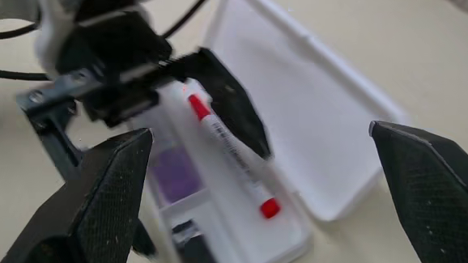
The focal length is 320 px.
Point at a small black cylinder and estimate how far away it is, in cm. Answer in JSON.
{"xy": [197, 255], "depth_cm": 19.8}
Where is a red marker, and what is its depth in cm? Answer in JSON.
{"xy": [230, 153], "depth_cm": 25.2}
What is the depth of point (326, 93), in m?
0.200
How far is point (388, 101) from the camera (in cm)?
16.9
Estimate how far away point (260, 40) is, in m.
0.244
